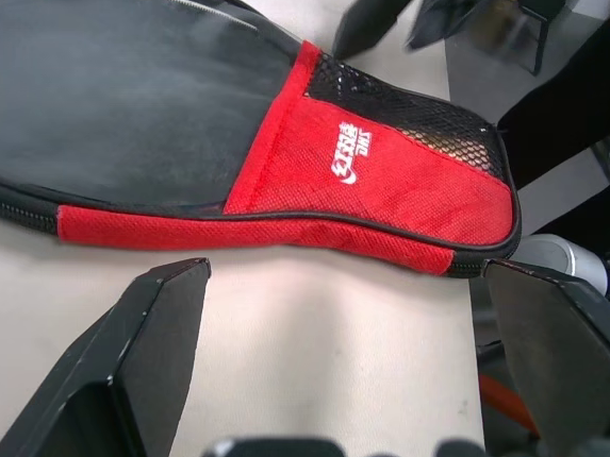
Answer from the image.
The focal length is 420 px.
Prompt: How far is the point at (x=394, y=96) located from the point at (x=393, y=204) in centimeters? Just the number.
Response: 8.7

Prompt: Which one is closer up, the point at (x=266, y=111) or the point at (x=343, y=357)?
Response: point at (x=343, y=357)

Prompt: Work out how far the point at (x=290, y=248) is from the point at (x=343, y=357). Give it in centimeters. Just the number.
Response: 5.1

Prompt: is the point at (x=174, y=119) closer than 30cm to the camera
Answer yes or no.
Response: Yes

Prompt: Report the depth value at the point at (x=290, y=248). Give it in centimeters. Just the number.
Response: 18.3

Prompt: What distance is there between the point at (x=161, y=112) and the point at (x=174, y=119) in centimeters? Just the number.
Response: 0.7

